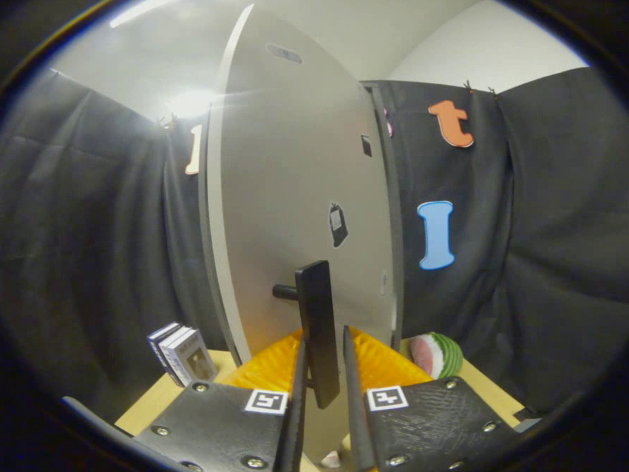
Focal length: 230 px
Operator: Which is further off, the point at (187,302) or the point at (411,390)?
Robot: the point at (187,302)
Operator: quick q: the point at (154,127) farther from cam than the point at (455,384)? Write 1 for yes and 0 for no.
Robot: 1
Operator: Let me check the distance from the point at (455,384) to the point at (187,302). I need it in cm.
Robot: 110.9 cm
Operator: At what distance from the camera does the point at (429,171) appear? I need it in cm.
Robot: 85.3 cm
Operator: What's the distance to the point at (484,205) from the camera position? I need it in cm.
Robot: 80.9 cm
